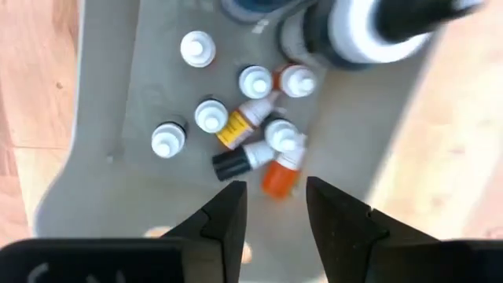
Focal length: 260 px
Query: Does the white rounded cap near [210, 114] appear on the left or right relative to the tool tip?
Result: Left.
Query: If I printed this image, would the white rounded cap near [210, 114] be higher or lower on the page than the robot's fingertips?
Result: Higher.
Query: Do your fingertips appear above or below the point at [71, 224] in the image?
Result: Above.
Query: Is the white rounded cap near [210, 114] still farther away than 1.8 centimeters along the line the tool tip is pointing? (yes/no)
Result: Yes.
